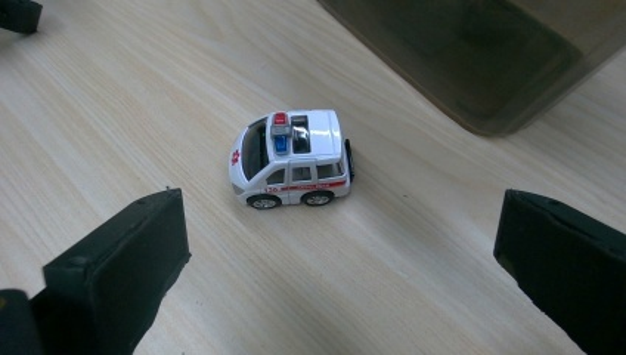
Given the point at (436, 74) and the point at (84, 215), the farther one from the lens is the point at (436, 74).
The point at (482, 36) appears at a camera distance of 16cm.
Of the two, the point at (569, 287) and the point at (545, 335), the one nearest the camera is the point at (569, 287).
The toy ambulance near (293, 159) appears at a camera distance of 15cm.
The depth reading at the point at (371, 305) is 15cm.
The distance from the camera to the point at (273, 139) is 15cm.
